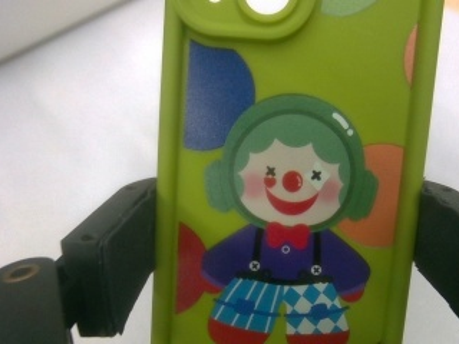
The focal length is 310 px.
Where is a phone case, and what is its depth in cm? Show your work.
Position in the image: (299, 79)
Edge pixels: (158, 167), (421, 176)
Apparent size = sqrt((421 - 158)^2 + (176 - 167)^2) = 263 px
True size: about 6.7 cm
Depth = focal length * true size / apparent size = 310 * 6.7 / 263 = 7.9 cm
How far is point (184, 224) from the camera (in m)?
0.082
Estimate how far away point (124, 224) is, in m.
0.064
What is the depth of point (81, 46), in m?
0.255
